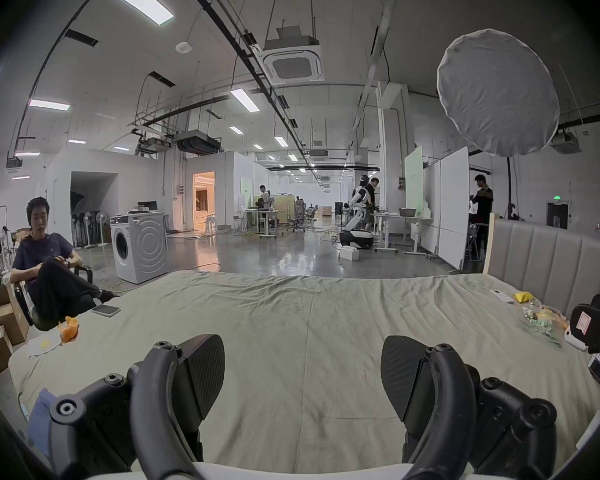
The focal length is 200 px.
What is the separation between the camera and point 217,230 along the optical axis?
6671mm

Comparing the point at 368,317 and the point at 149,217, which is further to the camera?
the point at 149,217

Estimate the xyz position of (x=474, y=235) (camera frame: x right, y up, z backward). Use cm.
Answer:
(336.6, 10.7, -292.4)

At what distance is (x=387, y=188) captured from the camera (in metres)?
5.483

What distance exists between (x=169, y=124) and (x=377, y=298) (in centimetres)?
819.9

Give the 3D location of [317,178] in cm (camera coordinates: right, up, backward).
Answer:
(65.3, 226.9, -720.8)

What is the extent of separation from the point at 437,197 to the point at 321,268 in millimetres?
2504

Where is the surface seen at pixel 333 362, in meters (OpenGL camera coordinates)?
(0.077, -0.289, -0.413)

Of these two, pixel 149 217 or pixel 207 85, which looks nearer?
pixel 149 217

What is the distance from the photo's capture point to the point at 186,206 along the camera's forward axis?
271.28 inches

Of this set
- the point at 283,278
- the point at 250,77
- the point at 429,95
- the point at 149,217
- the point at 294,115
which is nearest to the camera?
the point at 283,278

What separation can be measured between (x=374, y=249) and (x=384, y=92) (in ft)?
11.294

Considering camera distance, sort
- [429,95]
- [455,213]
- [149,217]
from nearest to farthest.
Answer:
1. [149,217]
2. [455,213]
3. [429,95]

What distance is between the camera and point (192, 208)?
6870 millimetres

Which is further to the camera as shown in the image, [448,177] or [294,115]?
[294,115]

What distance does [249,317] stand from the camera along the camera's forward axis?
0.622 meters

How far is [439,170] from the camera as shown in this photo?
2893 mm

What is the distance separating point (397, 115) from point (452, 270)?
17.179 ft

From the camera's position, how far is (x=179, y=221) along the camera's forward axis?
260.73 inches

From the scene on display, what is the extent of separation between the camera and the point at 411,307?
653 millimetres

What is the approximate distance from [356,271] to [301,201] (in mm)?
4619

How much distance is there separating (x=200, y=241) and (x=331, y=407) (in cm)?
566.6

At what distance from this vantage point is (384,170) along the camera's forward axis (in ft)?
18.130
